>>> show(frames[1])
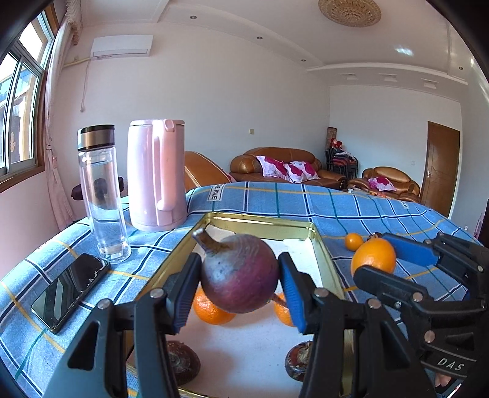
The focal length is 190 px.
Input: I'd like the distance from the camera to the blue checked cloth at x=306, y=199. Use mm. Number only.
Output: 467
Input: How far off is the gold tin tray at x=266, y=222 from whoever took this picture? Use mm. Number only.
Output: 332
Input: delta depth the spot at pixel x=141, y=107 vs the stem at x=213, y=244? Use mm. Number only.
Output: 1745
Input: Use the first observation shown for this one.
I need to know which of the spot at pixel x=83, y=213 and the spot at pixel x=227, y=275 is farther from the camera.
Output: spot at pixel x=83, y=213
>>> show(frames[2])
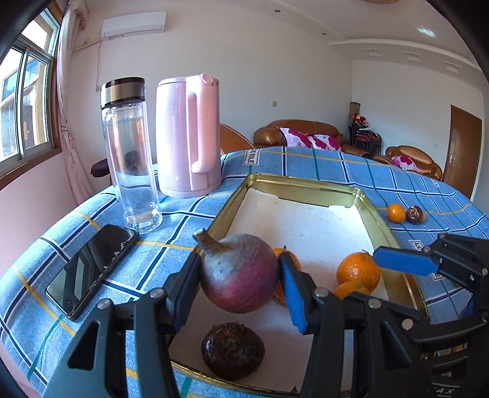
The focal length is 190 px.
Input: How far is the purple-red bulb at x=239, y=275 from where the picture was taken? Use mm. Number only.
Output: 93
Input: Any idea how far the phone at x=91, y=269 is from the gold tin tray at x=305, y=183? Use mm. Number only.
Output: 337
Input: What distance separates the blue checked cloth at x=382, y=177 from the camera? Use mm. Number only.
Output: 374
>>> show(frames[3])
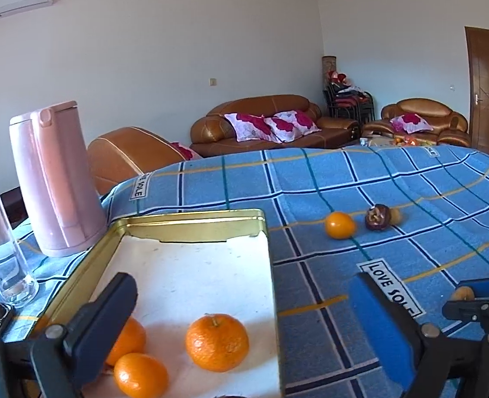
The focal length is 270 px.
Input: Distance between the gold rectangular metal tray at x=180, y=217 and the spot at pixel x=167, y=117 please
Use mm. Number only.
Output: 2513
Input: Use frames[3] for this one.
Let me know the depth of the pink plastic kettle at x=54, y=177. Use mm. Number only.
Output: 266
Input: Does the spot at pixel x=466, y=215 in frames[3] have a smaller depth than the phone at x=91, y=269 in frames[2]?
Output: nope
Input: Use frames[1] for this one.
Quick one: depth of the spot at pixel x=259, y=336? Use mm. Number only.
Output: 158
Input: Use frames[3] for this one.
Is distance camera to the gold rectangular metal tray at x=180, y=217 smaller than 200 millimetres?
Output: nope
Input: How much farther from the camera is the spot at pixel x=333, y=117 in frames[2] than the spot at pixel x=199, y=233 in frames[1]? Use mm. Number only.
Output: 3205
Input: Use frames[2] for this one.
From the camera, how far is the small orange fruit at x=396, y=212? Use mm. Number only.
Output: 254
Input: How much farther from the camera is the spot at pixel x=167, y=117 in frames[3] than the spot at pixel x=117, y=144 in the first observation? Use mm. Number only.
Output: 728
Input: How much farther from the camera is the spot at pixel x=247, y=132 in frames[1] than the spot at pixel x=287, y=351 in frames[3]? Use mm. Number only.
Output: 2673
